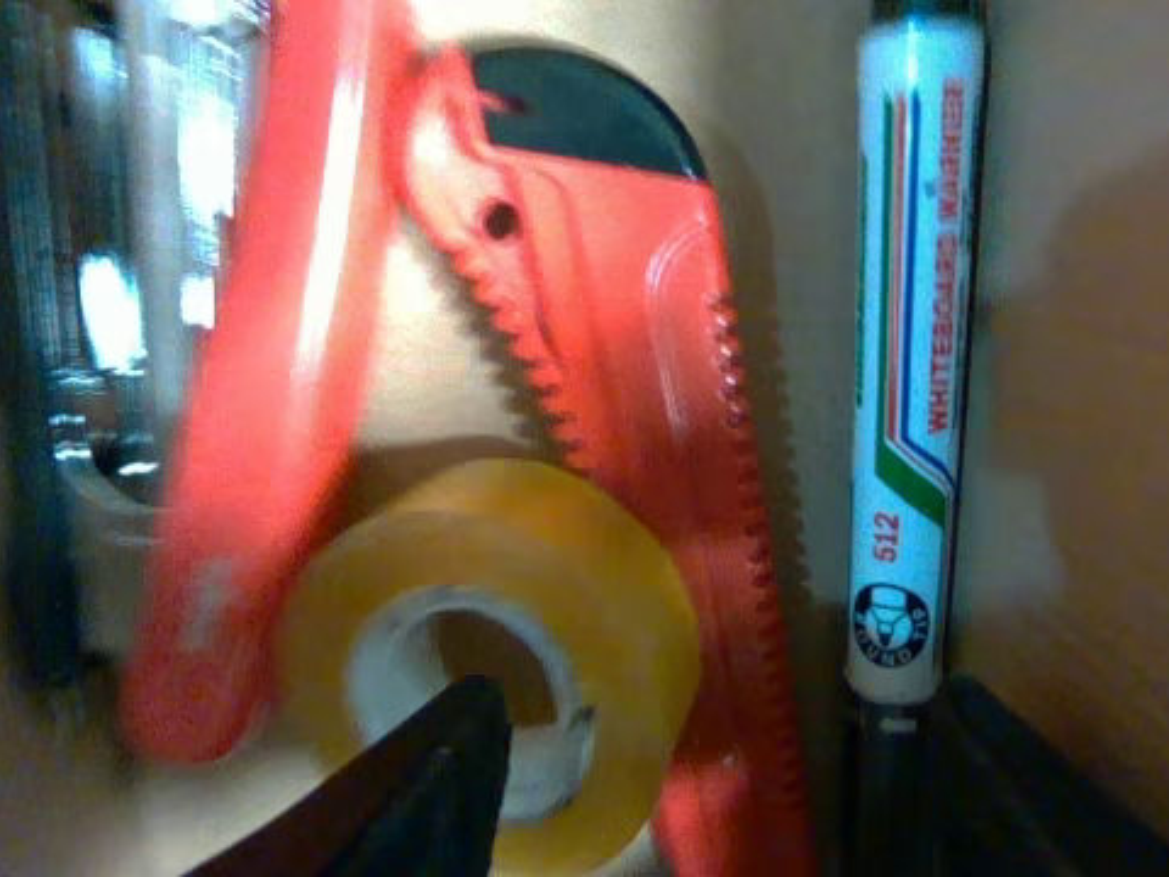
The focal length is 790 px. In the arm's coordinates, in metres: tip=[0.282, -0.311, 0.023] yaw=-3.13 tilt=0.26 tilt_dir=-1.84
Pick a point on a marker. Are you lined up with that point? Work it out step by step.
Marker: pixel (924, 45)
Spot straight below the gripper: (694, 692)
Error right in the image ≈ 0.028 m
Error up in the image ≈ 0.081 m
Image right, in the arm's axes = (cos(yaw), sin(yaw)) = (cos(-3.13), sin(-3.13)) = (-1.000, -0.012)
Image up, in the arm's axes = (-sin(yaw), cos(yaw)) = (0.012, -1.000)
Move = error right · image right + error up · image up = 0.028 · (-1.000, -0.012) + 0.081 · (0.012, -1.000) = (-0.027, -0.081) m
New position = tip + move = (0.282, -0.311) + (-0.027, -0.081) = (0.255, -0.392) m
Length of the move = √((-0.027)² + (-0.081)²) = 0.085 m
Lined up (within 0.02 m)? 0.085 ≥ 0.02, so no
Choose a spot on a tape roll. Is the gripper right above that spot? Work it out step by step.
Tape roll: pixel (507, 546)
Spot straight below the gripper: (694, 692)
Error right in the image ≈ -0.023 m
Error up in the image ≈ 0.020 m
Image right, in the arm's axes = (cos(yaw), sin(yaw)) = (cos(-3.13), sin(-3.13)) = (-1.000, -0.012)
Image up, in the arm's axes = (-sin(yaw), cos(yaw)) = (0.012, -1.000)
Move = error right · image right + error up · image up = -0.023 · (-1.000, -0.012) + 0.020 · (0.012, -1.000) = (0.023, -0.020) m
New position = tip + move = (0.282, -0.311) + (0.023, -0.020) = (0.305, -0.331) m
Length of the move = √(0.023² + (-0.020)²) = 0.030 m
Lined up (within 0.02 m)? 0.030 ≥ 0.02, so no
